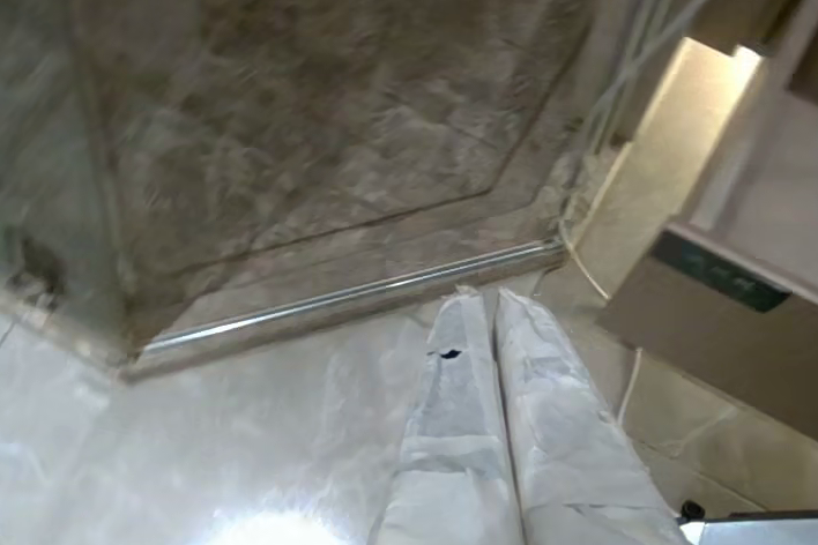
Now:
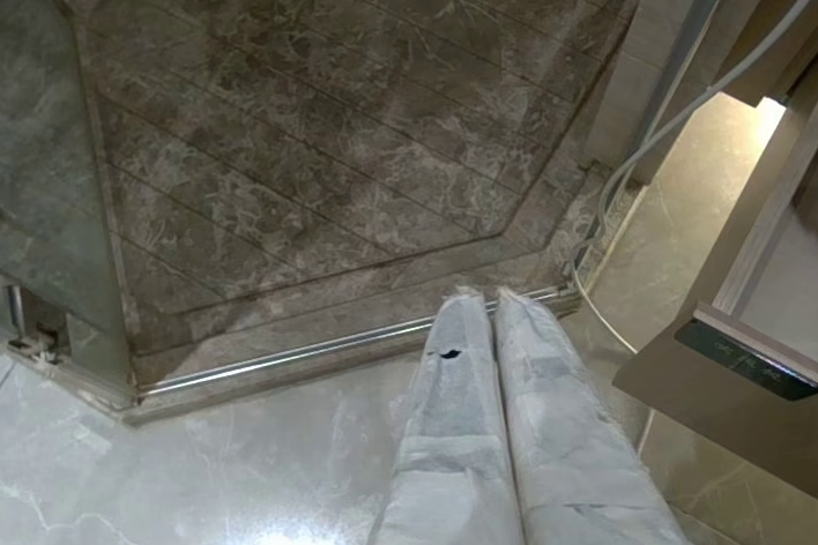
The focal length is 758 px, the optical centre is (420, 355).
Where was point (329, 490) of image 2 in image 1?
[324, 442]
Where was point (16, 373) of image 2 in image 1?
[14, 335]
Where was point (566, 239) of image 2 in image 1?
[552, 194]
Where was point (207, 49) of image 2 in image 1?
[198, 18]
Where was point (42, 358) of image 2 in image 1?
[40, 302]
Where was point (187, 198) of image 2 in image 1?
[180, 161]
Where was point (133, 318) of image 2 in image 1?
[129, 278]
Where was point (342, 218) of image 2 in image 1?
[333, 179]
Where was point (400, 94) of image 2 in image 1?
[387, 59]
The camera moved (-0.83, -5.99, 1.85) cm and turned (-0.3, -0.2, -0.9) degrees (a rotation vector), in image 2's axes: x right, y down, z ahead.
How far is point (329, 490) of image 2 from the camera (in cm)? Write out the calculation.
In image 1: (324, 442)
Lens distortion: small
Without the rotation = (324, 442) rotated by (0.3, 0.2, 0.9) degrees = (325, 436)
Disparity in y = 436 − 490 = -54 px
Pixels from centre = 436 − 355 = 81 px
Depth = (focal length × move down − pixels from centre × move ahead) ÷ disparity = (758 × (-5.99) − 81 × 1.85) ÷ (-54) = (-4540.42 − 149.85) ÷ (-54) = -4690.27 ÷ (-54) = 86.9 cm
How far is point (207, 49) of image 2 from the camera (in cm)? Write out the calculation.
In image 1: (198, 18)
Lens distortion: small
Without the rotation = (198, 18) rotated by (0.3, 0.2, 0.9) degrees = (206, 10)
Disparity in y = 10 − 49 = -39 px
Pixels from centre = 10 − 355 = -345 px
Depth = (focal length × move down − pixels from centre × move ahead) ÷ disparity = (758 × (-5.99) − (-345) × 1.85) ÷ (-39) = (-4540.42 − (-638.25)) ÷ (-39) = -3902.17 ÷ (-39) = 100.1 cm
